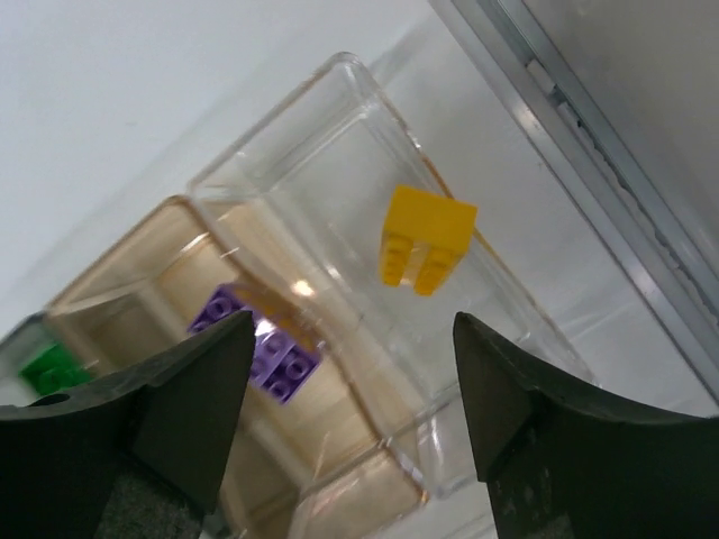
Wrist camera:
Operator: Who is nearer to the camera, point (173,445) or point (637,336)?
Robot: Point (173,445)
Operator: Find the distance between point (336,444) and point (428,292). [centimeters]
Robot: 11.2cm
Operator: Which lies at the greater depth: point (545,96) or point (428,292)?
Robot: Point (545,96)
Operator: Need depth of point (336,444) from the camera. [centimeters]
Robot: 24.8cm
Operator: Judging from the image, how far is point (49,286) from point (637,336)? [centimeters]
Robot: 32.0cm
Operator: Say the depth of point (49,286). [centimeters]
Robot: 24.6cm
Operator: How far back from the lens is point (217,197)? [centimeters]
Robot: 18.8cm
